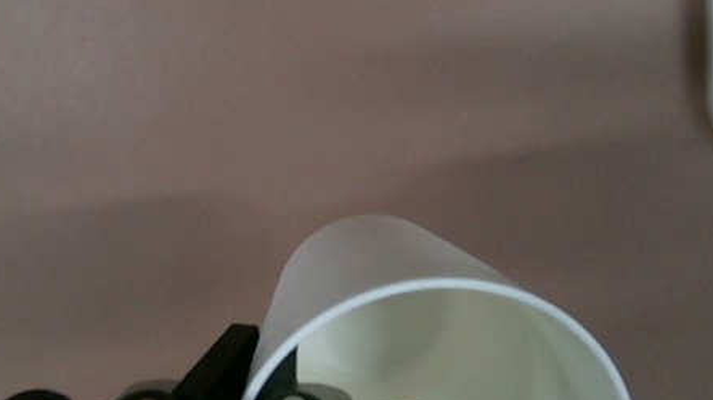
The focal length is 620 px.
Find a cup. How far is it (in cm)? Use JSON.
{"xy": [392, 315], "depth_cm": 20.7}
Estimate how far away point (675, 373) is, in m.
0.339
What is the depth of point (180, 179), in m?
0.321
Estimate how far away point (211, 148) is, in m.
0.319
